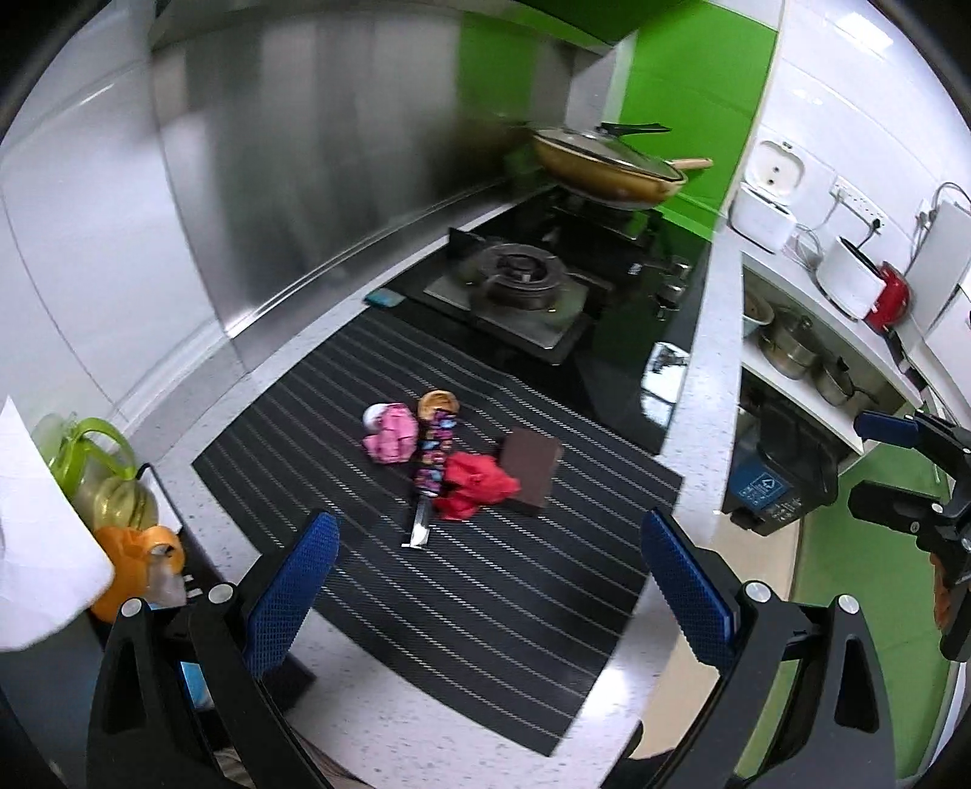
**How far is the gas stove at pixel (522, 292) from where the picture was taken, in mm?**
448 mm.

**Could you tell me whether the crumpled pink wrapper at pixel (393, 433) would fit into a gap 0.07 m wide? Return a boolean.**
True

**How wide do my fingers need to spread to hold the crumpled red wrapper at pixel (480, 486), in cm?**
6 cm.

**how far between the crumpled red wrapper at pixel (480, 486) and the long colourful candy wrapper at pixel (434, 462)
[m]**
0.05 m.

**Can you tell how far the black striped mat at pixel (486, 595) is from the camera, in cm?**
27 cm.

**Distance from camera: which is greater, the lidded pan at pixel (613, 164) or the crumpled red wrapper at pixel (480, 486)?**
The lidded pan.

